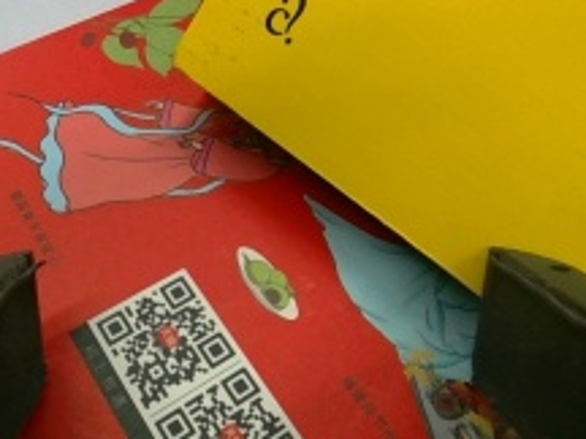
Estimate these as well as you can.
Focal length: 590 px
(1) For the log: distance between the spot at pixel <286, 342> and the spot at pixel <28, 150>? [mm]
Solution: The distance from the spot at pixel <286, 342> to the spot at pixel <28, 150> is 68mm.
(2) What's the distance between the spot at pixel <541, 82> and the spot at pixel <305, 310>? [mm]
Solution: The distance from the spot at pixel <541, 82> to the spot at pixel <305, 310> is 54mm.
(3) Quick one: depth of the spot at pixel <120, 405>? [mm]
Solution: The camera sees the spot at pixel <120, 405> at a depth of 96mm.
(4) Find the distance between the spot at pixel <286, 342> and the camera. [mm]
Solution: Measured from the camera, the spot at pixel <286, 342> is 106mm away.
